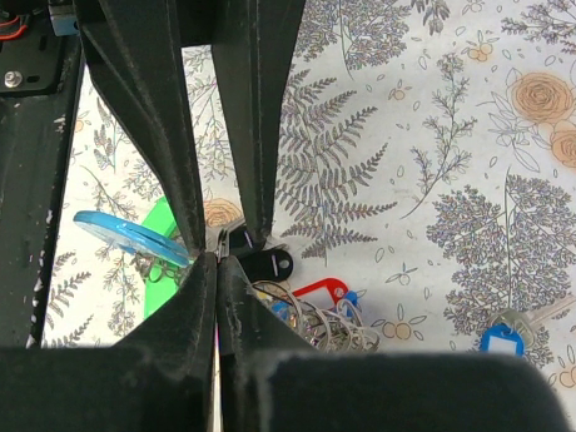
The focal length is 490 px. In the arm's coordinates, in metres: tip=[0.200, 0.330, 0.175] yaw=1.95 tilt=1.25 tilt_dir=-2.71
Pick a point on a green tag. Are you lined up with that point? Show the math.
Green tag: pixel (157, 276)
Going straight down, the gripper lands at: (261, 334)
Error right in the picture ~ -0.067 m
Error up in the picture ~ 0.039 m
Picture right, in the arm's axes = (cos(yaw), sin(yaw)) = (cos(1.95), sin(1.95)) = (-0.370, 0.929)
Picture up, in the arm's axes = (-sin(yaw), cos(yaw)) = (-0.929, -0.370)
Move = error right * picture right + error up * picture up = -0.067 * (-0.370, 0.929) + 0.039 * (-0.929, -0.370) = (-0.011, -0.077) m
New position = tip + move = (0.200, 0.330) + (-0.011, -0.077) = (0.189, 0.253) m
Distance to move = sqrt((-0.011)**2 + (-0.077)**2) = 0.078 m
Lined up (within 0.02 m)? 0.078 >= 0.02, so no
